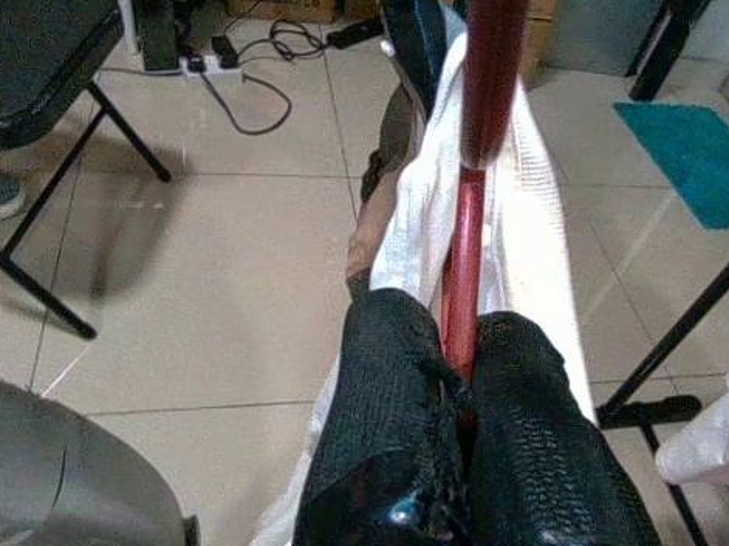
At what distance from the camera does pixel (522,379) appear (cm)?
It's 7.4 cm away.

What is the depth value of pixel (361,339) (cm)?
It's roughly 8.0 cm from the lens.

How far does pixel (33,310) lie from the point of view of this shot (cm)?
105.5 cm or so.

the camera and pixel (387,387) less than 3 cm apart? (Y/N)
N

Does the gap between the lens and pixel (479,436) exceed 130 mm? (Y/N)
N

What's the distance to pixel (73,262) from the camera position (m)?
It's 1.110 m away.

